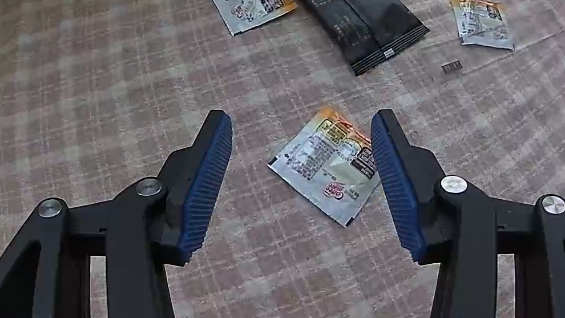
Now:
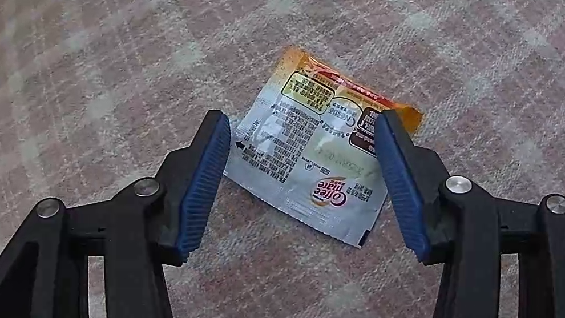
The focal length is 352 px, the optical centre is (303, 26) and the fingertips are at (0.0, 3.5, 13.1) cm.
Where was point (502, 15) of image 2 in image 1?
[461, 103]
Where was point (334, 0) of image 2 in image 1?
[353, 79]
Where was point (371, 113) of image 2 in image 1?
[366, 150]
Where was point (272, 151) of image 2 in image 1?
[305, 162]
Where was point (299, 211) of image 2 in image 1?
[316, 198]
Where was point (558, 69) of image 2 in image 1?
[493, 143]
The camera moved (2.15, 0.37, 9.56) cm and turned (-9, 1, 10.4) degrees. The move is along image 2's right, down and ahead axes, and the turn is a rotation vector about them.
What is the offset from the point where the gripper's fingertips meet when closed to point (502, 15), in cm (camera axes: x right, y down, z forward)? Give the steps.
Same point in image 1: (461, 103)
Lens distortion: noticeable, but triangulation still works here
Corrected for the turn = (461, 103) rotated by (9, -1, -10.4) degrees = (457, 18)
Parallax in x = 457 - 502 = -45 px
Pixels from centre = 457 - 303 = 154 px
Depth = (focal length * move right - pixels from centre * move ahead) / parallax = (352 * 2.15 - 154 * 9.56) / (-45) = (756.8 - 1472.24) / (-45) = -715.44 / (-45) = 15.9 cm
Right of the camera: about 10.2 cm
Down from the camera: about -0.6 cm
From the fingertips = (right, down, depth) - fingertips = (10.2, -0.6, 15.9) - (0.0, 3.5, 13.1) = (10.2, -4.1, 2.8) cm
Would closing now pinch that exact spot? no
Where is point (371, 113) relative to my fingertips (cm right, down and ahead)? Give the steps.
Same point in image 1: (366, 150)
Lens distortion: too large to triangulate
Depth by eye: about 12.9 cm
Right of the camera: about 2.6 cm
Down from the camera: about 3.3 cm
From the fingertips = (right, down, depth) - fingertips = (2.6, 3.3, 12.9) - (0.0, 3.5, 13.1) = (2.6, -0.2, -0.2) cm
Would closing now pinch that exact spot? maybe
